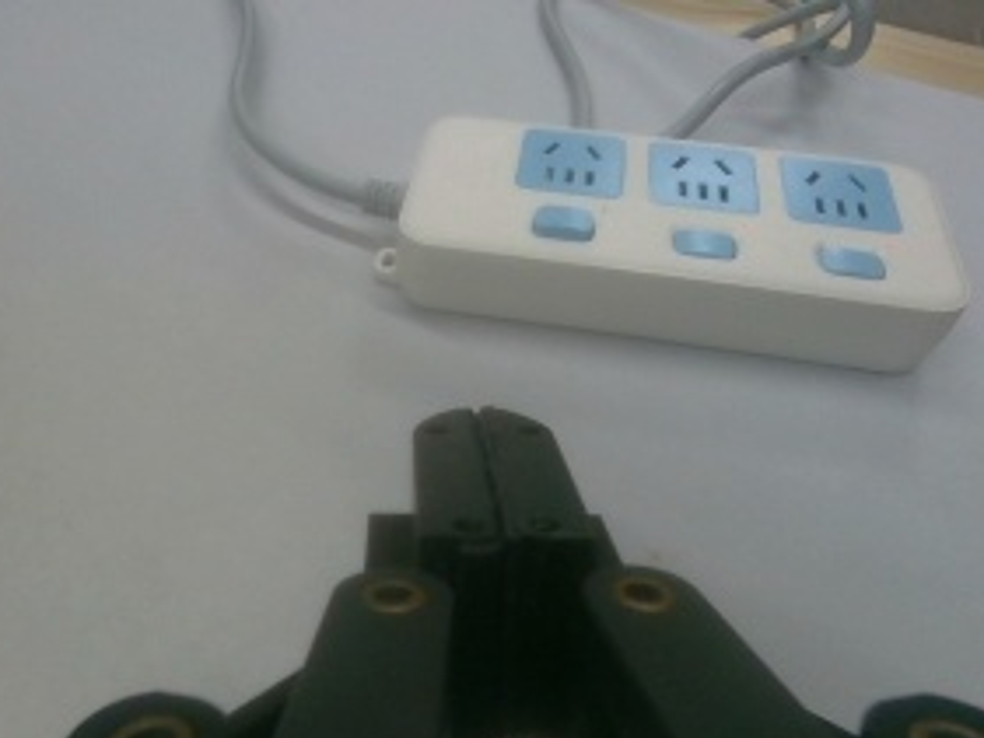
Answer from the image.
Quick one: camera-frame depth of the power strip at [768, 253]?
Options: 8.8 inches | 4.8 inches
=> 8.8 inches
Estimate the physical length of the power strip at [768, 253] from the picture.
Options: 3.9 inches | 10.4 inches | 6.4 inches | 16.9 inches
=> 6.4 inches
